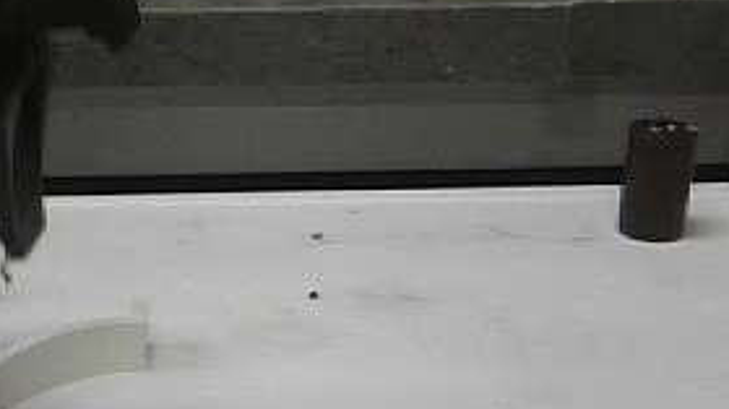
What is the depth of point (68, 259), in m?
0.588
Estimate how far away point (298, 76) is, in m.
0.629
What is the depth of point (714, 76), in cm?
63.4
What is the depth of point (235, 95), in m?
0.644
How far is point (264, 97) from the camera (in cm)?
64.9
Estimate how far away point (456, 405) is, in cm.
46.3
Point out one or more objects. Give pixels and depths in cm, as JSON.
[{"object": "dark brown cylindrical coupling", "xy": [654, 183], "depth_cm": 57.8}]
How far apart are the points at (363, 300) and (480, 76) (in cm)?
15.0
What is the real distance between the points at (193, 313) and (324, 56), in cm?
16.3
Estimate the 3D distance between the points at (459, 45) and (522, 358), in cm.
19.2
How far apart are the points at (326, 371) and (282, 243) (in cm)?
12.8
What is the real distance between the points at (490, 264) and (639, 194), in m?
0.075
